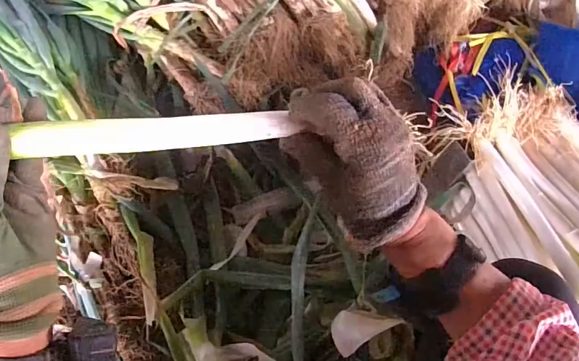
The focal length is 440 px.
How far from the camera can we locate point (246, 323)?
0.67 meters

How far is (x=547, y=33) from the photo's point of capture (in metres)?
0.86

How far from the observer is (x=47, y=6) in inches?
33.90

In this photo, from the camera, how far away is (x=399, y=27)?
0.90m

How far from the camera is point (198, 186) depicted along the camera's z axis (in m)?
0.76

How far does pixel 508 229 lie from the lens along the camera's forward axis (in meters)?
0.53

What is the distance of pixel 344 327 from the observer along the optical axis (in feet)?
1.97

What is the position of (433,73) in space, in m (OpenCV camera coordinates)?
(0.336, -0.247, 0.952)

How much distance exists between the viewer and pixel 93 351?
0.24 metres

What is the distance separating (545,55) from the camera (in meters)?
0.83
